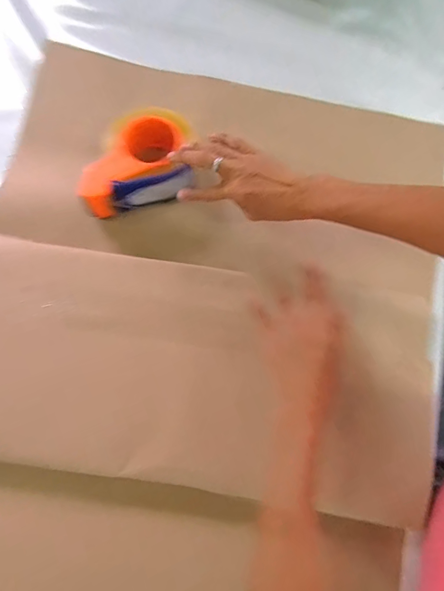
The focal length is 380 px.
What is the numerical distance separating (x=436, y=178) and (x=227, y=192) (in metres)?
0.336

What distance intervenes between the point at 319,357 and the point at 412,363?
0.417 ft

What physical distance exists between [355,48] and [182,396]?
0.600 meters

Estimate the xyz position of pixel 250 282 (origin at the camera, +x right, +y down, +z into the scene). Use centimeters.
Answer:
(3.4, -1.5, 45.2)

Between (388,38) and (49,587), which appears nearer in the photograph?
(49,587)

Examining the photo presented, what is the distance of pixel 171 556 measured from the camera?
1.553 feet

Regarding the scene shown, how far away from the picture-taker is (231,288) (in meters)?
0.462

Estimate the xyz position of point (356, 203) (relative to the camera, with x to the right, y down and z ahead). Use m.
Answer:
(0.135, -0.092, 0.376)

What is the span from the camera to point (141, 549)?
18.60 inches

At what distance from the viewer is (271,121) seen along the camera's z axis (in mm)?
581

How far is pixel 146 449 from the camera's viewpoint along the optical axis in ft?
1.437

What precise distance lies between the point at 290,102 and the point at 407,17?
253 millimetres

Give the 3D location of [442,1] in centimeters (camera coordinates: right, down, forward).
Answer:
(35.3, -47.1, 60.3)

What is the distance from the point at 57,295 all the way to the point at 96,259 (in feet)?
0.227

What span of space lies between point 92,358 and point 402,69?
0.636m

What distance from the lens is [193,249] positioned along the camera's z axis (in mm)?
532

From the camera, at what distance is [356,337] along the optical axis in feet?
1.335

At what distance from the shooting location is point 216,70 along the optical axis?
0.646 metres

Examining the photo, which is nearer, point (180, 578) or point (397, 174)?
point (180, 578)

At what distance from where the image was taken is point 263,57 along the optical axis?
634 mm

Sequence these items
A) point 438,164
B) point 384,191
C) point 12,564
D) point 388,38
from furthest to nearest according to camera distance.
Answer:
point 388,38, point 438,164, point 12,564, point 384,191

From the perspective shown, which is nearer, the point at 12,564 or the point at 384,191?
the point at 384,191

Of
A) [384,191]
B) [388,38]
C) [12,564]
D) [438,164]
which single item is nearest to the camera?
[384,191]
